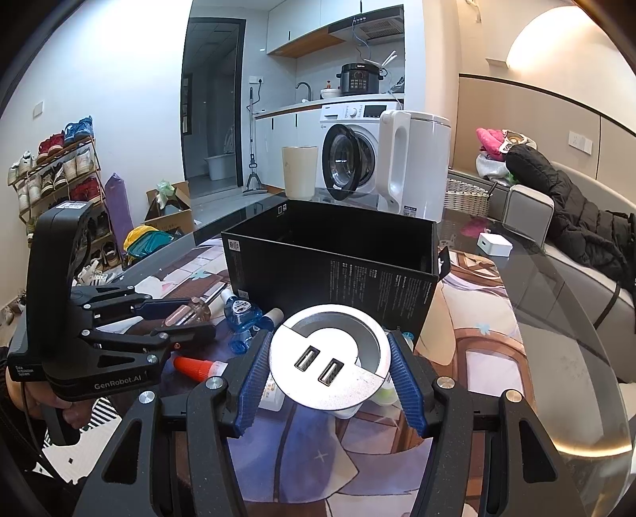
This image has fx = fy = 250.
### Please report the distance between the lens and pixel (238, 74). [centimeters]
176.3

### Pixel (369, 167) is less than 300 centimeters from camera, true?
yep

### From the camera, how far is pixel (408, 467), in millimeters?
103

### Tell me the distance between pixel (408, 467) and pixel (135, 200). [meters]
1.919

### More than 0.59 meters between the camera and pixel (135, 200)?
yep

